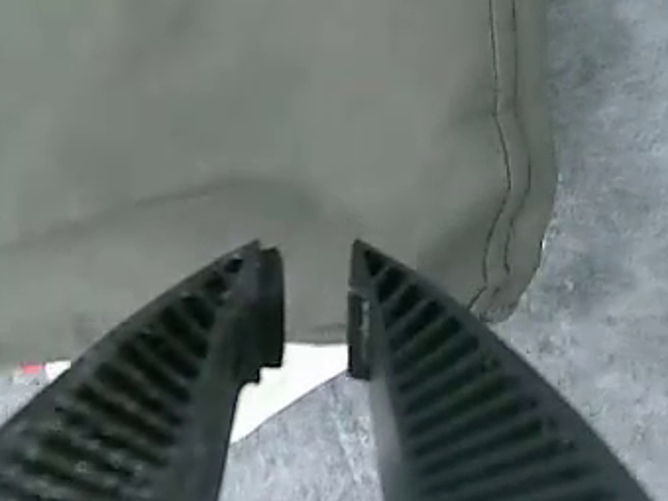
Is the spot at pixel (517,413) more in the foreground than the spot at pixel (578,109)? Yes
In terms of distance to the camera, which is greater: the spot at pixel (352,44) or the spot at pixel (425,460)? The spot at pixel (352,44)
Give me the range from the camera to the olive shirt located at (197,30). ~23.9 centimeters
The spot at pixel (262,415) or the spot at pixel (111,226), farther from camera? The spot at pixel (262,415)
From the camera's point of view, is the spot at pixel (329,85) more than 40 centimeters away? No
